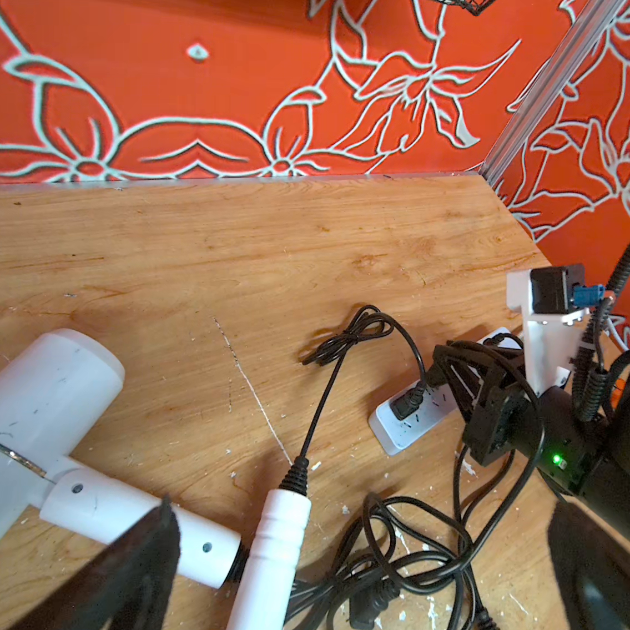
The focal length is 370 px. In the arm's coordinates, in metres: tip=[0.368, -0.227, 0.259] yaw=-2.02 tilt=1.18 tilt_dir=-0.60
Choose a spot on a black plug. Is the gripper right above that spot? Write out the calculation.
Black plug: at (368, 603)
Going straight down, the gripper lands at: (258, 589)
Offset right in the picture ≈ 0.084 m
Offset up in the picture ≈ -0.004 m
Picture right, in the arm's axes = (cos(yaw), sin(yaw)) = (cos(-2.02), sin(-2.02)) = (-0.434, -0.901)
Picture up, in the arm's axes = (-sin(yaw), cos(yaw)) = (0.901, -0.434)
Move = offset right × picture right + offset up × picture up = 0.084 × (-0.434, -0.901) + (-0.004) × (0.901, -0.434) = (-0.040, -0.074) m
Target = tip + move = (0.368, -0.227) + (-0.040, -0.074) = (0.328, -0.301) m
Length of the move = √((-0.040)² + (-0.074)²) = 0.084 m
Lined up (within 0.02 m)? 0.084 ≥ 0.02, so no
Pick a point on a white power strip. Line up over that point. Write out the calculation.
White power strip: at (397, 432)
Going straight down, the gripper lands at: (258, 589)
Offset right in the picture ≈ 0.113 m
Offset up in the picture ≈ 0.120 m
Picture right, in the arm's axes = (cos(yaw), sin(yaw)) = (cos(-2.02), sin(-2.02)) = (-0.434, -0.901)
Picture up, in the arm's axes = (-sin(yaw), cos(yaw)) = (0.901, -0.434)
Move = offset right × picture right + offset up × picture up = 0.113 × (-0.434, -0.901) + 0.120 × (0.901, -0.434) = (0.059, -0.154) m
Target = tip + move = (0.368, -0.227) + (0.059, -0.154) = (0.427, -0.381) m
Length of the move = √(0.059² + (-0.154)²) = 0.165 m
Lined up before the move (within 0.02 m)? 0.165 ≥ 0.02, so no
